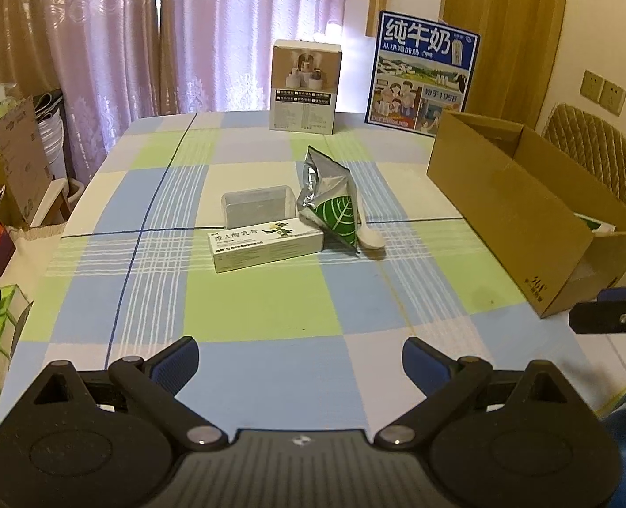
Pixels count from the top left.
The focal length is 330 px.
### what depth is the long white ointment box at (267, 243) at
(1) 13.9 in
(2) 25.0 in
1

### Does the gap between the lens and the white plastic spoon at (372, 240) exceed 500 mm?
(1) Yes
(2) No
2

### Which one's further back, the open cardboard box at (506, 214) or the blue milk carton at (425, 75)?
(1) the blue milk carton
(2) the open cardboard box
1

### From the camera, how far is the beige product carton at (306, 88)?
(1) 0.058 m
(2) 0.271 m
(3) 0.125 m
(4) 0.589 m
4

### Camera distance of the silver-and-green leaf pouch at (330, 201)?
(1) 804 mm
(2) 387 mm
2

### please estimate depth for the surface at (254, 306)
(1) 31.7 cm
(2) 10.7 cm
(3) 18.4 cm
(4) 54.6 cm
1

